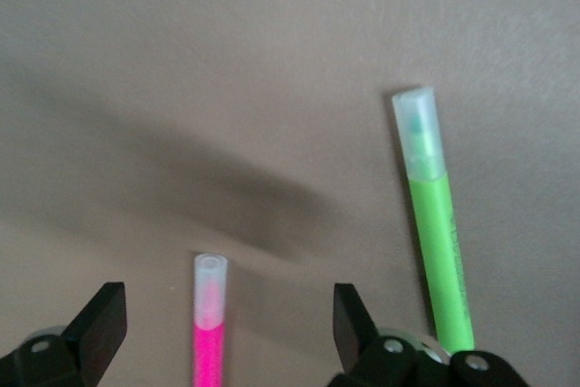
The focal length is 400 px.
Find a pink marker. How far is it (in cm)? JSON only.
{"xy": [208, 265], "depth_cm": 19.5}
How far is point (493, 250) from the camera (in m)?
0.178
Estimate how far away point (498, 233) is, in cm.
17.5
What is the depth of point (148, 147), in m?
0.182
